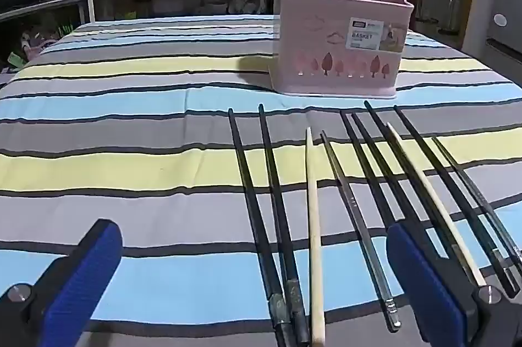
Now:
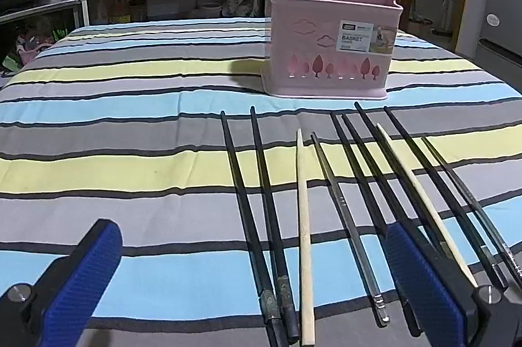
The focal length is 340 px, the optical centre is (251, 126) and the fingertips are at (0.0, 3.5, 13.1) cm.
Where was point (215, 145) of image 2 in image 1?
[223, 143]
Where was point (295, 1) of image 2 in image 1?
out of view
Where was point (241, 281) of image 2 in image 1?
[249, 285]
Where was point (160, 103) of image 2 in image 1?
[166, 100]
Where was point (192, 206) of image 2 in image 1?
[199, 206]
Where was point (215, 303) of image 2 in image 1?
[221, 306]
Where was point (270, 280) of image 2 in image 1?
[279, 283]
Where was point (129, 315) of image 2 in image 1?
[132, 319]
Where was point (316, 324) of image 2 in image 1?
[326, 328]
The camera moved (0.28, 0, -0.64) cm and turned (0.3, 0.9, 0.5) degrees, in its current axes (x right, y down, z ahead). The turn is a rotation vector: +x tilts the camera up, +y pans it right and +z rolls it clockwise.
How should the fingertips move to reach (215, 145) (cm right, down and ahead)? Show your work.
Match in image 1: (223, 143)
Lens distortion: small
Without the rotation = (223, 143) rotated by (-0.3, -0.9, -0.5) degrees = (218, 145)
Shift in x = 218 - 215 = 3 px, too small to triangulate
Depth by eye ~ 28.6 cm
Right of the camera = (x - centre x) * depth / focal length = (215 - 251) * 28.6 / 340 = -3.0 cm
Down from the camera = (y - centre y) * depth / focal length = (145 - 126) * 28.6 / 340 = 1.6 cm
From the fingertips = (right, down, depth) - fingertips = (-3.0, 1.6, 28.6) - (0.0, 3.5, 13.1) = (-3.0, -1.9, 15.5) cm
Between the fingers? no
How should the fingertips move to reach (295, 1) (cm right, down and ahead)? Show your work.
Match in image 1: out of view, so can't triangulate
Depth by eye ~ 31.7 cm
Right of the camera ~ 4.3 cm
Down from the camera ~ -12.3 cm
From the fingertips = (right, down, depth) - fingertips = (4.3, -12.3, 31.7) - (0.0, 3.5, 13.1) = (4.3, -15.8, 18.6) cm
Between the fingers? no
